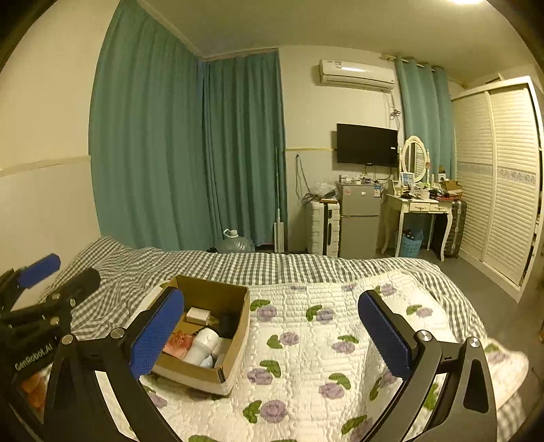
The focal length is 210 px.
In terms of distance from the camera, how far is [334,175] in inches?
85.27

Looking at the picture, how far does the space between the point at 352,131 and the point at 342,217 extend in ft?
3.114

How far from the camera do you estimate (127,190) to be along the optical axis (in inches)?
43.65

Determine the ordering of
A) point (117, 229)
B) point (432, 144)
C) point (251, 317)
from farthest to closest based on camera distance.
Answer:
1. point (432, 144)
2. point (117, 229)
3. point (251, 317)

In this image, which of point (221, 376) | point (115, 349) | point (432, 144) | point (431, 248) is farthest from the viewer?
point (431, 248)

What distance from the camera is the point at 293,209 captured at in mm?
2341

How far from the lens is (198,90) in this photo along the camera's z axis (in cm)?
194.2

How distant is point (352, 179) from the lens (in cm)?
195.2

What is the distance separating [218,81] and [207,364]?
2.670 m

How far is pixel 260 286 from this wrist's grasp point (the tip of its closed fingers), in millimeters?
432

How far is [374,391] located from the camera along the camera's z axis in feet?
0.811

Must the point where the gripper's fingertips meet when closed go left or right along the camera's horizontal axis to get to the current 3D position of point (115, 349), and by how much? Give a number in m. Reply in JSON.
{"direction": "left", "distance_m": 0.059}

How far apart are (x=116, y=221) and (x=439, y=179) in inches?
123.40

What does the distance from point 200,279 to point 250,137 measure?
80.91 inches

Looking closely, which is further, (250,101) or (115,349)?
(250,101)

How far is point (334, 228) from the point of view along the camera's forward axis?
191.8 centimetres

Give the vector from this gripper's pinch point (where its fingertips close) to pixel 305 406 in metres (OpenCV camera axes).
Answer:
(0.056, 0.263, 0.124)

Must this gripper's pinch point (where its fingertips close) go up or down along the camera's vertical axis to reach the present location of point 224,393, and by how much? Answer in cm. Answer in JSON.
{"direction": "down", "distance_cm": 24.1}

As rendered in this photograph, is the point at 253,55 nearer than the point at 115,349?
No

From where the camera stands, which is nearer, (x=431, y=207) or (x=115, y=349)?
(x=115, y=349)

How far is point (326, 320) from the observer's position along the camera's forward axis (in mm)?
470

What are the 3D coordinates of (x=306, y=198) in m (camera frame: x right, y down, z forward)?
(0.382, -0.321, 2.248)

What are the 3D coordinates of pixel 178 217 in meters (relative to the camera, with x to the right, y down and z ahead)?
(-0.814, -0.092, 1.723)

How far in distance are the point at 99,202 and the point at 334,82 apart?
7.905ft

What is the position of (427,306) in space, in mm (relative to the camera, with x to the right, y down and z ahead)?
(379, 190, 379)

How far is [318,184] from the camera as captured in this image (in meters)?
2.215

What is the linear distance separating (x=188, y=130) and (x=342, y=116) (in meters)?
1.642
